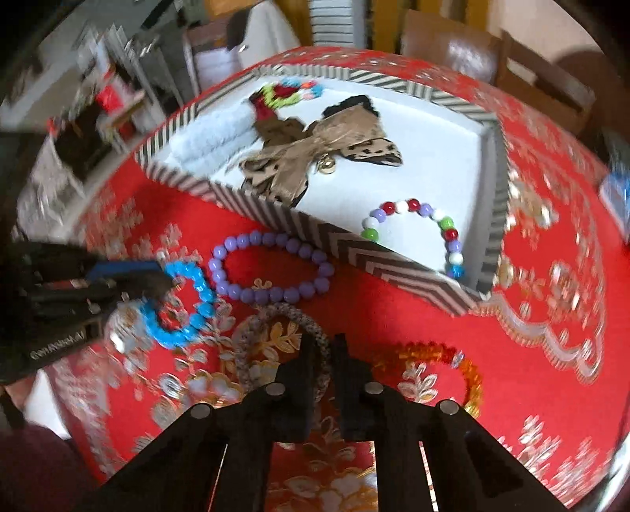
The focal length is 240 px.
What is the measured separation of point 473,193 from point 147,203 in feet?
0.991

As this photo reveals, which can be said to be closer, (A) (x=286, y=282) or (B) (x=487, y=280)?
(B) (x=487, y=280)

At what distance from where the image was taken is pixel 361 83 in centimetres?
21.6

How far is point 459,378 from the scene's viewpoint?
113 millimetres

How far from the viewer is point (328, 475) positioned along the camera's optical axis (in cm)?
9.9

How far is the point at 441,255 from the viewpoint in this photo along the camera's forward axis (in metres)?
0.140

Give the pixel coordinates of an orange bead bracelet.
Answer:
[436, 351]

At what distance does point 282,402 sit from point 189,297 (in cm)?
10.9

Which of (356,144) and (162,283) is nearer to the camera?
(162,283)

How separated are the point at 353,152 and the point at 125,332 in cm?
22.8

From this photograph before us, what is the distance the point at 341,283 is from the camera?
14.2cm

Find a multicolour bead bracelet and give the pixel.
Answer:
(417,209)

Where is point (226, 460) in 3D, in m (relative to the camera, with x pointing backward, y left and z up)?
(-0.046, 0.023, -0.046)

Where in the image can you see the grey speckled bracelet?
(275, 314)

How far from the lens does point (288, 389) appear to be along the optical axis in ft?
0.259

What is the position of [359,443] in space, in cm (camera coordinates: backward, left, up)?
(-10.6, -2.2, -8.6)

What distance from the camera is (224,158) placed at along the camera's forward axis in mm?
188

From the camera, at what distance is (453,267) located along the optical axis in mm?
128

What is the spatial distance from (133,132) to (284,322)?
3287 millimetres

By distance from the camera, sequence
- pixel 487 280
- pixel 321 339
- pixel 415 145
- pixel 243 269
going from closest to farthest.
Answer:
1. pixel 487 280
2. pixel 321 339
3. pixel 243 269
4. pixel 415 145
